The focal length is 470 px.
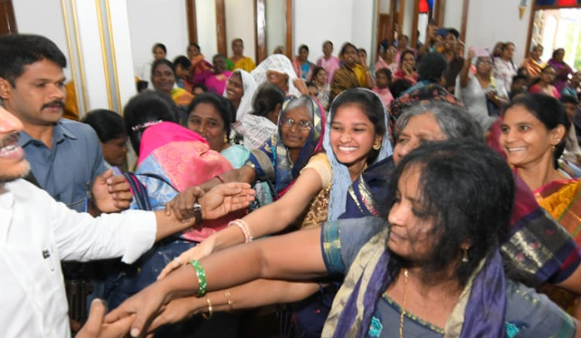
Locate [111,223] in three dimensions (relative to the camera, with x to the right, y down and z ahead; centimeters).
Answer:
(-60, 19, 165)

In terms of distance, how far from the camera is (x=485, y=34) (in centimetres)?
1206

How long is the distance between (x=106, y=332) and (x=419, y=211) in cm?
84

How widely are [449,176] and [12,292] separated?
108 cm

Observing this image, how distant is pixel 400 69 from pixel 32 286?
8067 mm

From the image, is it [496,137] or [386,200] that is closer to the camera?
[386,200]

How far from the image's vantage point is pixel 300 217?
6.95 feet

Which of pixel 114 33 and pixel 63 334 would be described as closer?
pixel 63 334

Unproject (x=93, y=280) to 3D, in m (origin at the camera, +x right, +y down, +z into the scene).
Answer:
(-0.83, 0.48, 2.07)

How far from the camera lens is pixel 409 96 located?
3.60m

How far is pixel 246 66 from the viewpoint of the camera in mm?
9022

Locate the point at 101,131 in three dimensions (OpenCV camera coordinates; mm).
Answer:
(-1026, -201, 2687)

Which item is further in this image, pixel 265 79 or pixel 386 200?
pixel 265 79

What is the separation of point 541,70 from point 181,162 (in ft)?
24.2

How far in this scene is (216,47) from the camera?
30.5 ft

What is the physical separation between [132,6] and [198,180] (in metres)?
7.19

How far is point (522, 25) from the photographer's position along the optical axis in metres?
11.3

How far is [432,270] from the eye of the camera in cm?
115

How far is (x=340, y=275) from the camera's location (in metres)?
1.56

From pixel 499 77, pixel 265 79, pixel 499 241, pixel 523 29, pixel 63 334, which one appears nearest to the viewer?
pixel 499 241

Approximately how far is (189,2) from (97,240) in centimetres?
795

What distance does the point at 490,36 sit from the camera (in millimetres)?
11959

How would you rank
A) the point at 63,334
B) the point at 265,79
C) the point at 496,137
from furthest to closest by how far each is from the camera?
the point at 265,79 > the point at 496,137 > the point at 63,334
